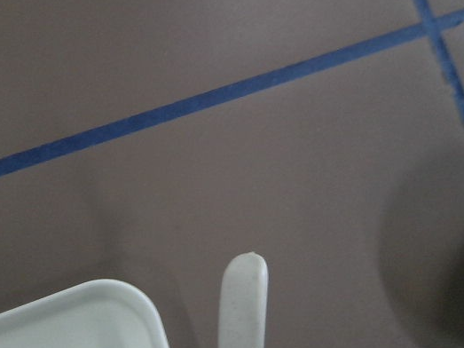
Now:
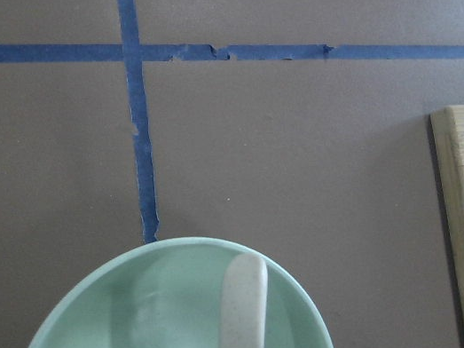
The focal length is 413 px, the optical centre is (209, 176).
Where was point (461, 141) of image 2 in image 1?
out of view
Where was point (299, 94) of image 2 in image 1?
out of view
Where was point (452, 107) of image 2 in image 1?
out of view
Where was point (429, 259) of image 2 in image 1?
out of view
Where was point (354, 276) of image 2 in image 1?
out of view
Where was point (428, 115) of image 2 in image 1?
out of view
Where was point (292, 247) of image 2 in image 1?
out of view
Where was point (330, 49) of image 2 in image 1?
out of view
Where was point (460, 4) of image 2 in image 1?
out of view
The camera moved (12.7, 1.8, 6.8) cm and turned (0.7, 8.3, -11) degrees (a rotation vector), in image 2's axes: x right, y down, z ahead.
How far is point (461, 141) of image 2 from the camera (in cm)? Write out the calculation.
Same point in image 1: out of view, so can't triangulate
Estimated depth: about 27.8 cm
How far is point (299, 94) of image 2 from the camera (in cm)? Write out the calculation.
Same point in image 1: out of view, so can't triangulate
Estimated depth: about 26.3 cm
